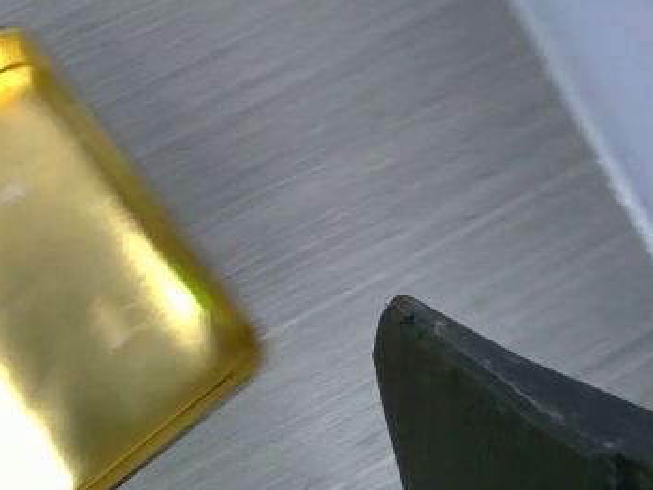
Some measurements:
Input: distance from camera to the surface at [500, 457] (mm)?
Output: 103 millimeters
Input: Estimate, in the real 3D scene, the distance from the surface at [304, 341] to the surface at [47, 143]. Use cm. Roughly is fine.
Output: 14 centimeters
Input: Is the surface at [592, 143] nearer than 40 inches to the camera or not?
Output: Yep
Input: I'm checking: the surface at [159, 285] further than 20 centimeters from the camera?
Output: Yep
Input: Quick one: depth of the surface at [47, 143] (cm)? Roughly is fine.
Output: 34 centimeters
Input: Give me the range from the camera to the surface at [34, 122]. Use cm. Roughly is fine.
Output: 34 centimeters
